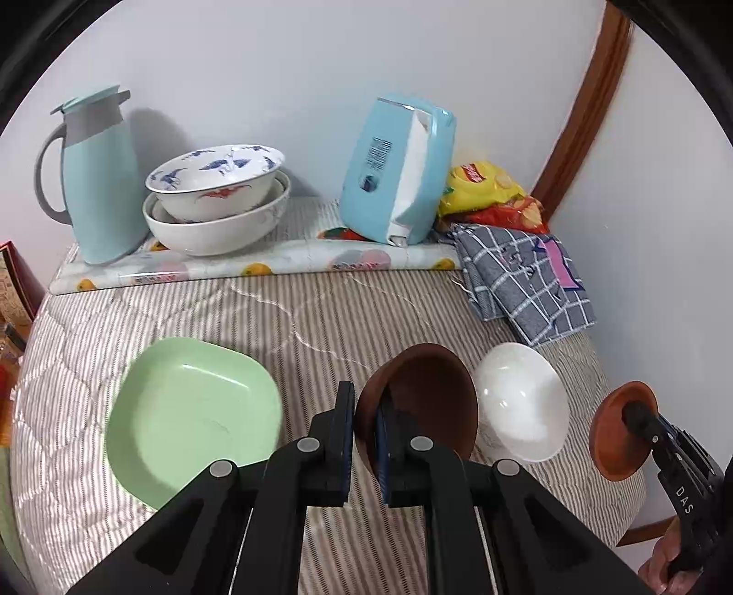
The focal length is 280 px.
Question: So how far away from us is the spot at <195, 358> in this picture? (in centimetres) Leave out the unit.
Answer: 21.1

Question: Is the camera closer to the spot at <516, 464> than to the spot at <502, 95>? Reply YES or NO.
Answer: YES

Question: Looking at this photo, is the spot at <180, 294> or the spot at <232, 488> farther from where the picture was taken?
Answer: spot at <180, 294>

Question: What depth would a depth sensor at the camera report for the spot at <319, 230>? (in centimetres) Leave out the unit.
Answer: 39.3

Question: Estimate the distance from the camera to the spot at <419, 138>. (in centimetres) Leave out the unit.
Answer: 27.2

